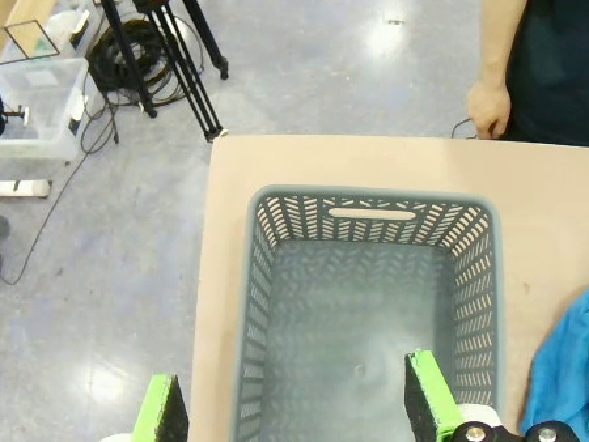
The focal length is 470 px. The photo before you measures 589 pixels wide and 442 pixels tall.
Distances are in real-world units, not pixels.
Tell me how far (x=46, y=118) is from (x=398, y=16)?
1439mm

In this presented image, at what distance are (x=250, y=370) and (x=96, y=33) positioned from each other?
1.860 m

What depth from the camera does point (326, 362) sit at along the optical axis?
479mm

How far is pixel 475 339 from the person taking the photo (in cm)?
41.5

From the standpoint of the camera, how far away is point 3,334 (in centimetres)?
139.2

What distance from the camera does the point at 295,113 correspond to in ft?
5.211

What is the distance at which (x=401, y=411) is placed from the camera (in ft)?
1.502

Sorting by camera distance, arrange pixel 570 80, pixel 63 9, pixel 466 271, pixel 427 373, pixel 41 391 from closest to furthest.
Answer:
pixel 427 373 → pixel 466 271 → pixel 570 80 → pixel 41 391 → pixel 63 9

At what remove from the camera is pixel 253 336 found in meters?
0.425

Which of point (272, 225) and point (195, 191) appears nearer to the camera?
point (272, 225)

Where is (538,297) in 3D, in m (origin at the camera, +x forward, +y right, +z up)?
(0.490, 0.281, -0.086)

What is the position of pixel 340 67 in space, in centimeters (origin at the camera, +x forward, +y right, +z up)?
(164.4, 16.6, 55.6)

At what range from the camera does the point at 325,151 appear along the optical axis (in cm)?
56.7

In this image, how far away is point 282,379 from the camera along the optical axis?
1.562 ft

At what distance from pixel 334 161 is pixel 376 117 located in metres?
1.067

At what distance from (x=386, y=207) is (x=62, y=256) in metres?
1.363

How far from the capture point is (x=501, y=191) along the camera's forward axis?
21.10 inches

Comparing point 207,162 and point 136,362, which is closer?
point 136,362

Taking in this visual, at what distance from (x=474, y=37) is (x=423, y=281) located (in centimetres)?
152.2

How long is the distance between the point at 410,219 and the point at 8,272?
153.0 centimetres

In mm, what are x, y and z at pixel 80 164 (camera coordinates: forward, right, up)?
(1589, -774, 211)

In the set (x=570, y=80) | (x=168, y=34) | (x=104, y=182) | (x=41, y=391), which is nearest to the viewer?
(x=570, y=80)

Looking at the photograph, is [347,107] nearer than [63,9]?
Yes
